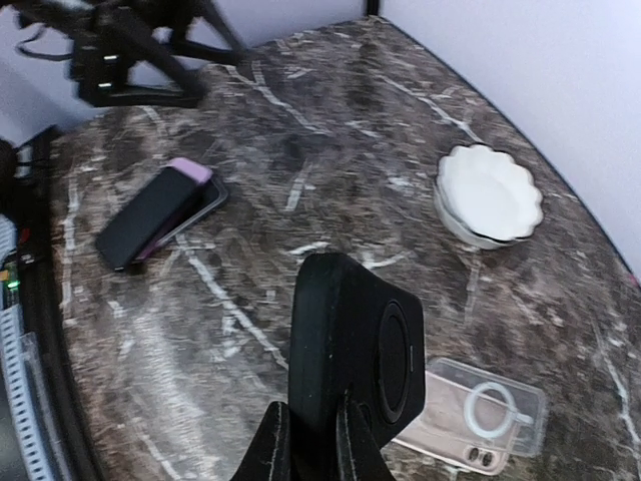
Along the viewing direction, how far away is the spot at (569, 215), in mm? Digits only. 390
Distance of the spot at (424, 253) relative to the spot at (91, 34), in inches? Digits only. 14.5
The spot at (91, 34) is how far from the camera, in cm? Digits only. 15.1
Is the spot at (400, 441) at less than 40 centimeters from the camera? Yep
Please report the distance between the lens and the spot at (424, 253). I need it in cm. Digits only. 37.4
